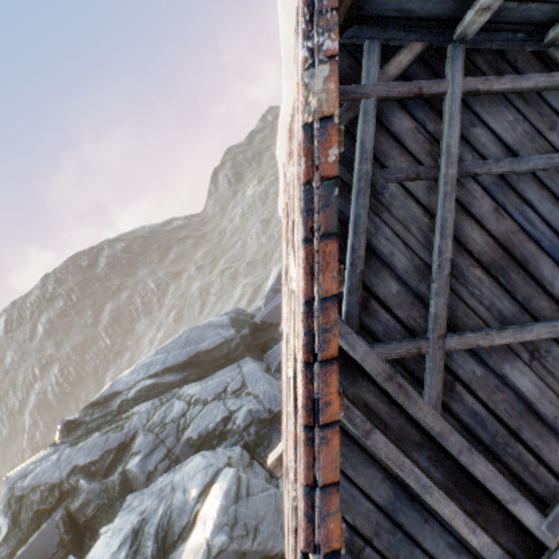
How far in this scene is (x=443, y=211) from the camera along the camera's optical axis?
6.96ft

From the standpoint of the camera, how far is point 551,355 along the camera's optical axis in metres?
2.17

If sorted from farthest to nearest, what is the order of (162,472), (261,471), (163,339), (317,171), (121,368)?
(121,368), (163,339), (162,472), (261,471), (317,171)

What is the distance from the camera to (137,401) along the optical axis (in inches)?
832

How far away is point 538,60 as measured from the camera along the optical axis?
2.15 metres

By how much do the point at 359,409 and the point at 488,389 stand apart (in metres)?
0.70

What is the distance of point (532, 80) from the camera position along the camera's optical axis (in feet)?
6.92

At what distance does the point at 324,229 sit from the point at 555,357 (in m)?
1.59

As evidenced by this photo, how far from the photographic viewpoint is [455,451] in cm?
214

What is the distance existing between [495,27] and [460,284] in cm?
137

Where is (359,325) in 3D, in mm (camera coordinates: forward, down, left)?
(2130, 225, -408)

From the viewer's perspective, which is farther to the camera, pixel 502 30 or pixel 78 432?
pixel 78 432

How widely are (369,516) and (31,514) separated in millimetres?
21107

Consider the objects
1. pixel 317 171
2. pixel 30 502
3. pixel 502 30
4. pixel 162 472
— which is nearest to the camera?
pixel 317 171

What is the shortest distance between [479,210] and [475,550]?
1747 mm

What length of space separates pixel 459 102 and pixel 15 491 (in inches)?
884

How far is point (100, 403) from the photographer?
21.9 m

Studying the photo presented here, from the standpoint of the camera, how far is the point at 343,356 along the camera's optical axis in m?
2.17

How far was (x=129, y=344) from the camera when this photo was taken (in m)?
83.9

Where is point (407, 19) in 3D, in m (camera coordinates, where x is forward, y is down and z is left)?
(2.03, -1.32, -0.65)

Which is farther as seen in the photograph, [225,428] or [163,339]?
[163,339]

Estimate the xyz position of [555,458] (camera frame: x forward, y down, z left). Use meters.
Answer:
(2.17, 0.94, -1.46)

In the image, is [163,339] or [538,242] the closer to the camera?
[538,242]
